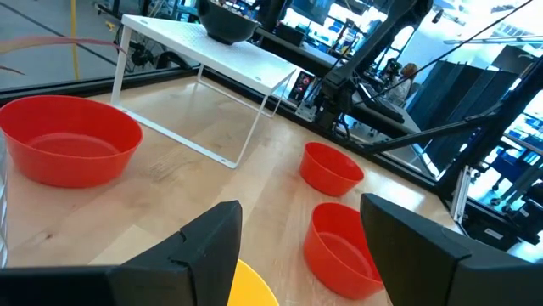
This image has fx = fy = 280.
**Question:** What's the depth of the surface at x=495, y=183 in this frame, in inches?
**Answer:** Approximately 116.6 in.

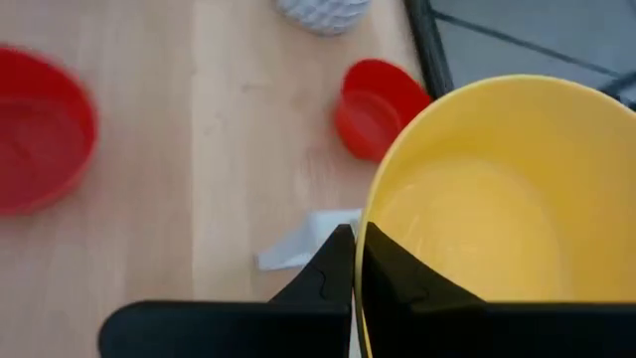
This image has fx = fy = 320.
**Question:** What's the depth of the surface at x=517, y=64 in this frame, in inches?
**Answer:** Approximately 89.7 in.

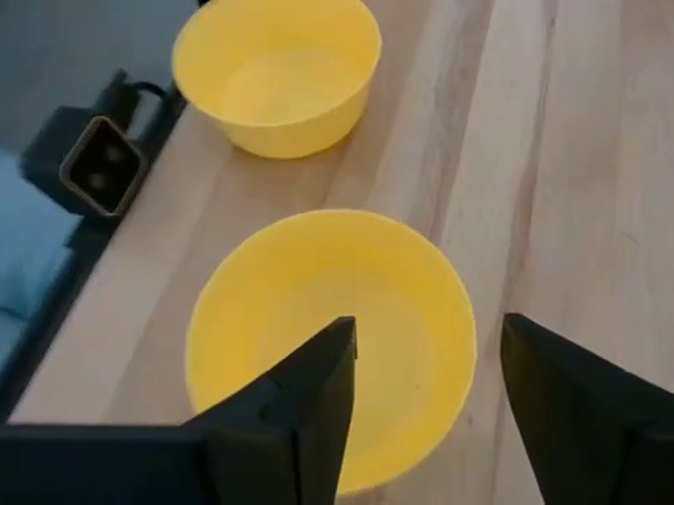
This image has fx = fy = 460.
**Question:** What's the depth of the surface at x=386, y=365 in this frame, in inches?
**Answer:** Approximately 8.7 in.

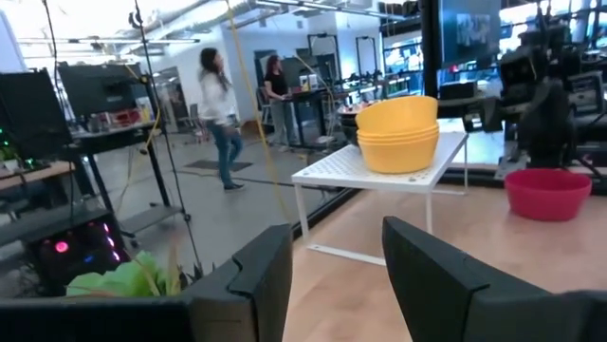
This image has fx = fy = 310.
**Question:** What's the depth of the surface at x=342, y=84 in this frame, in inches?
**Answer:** Approximately 178.3 in.

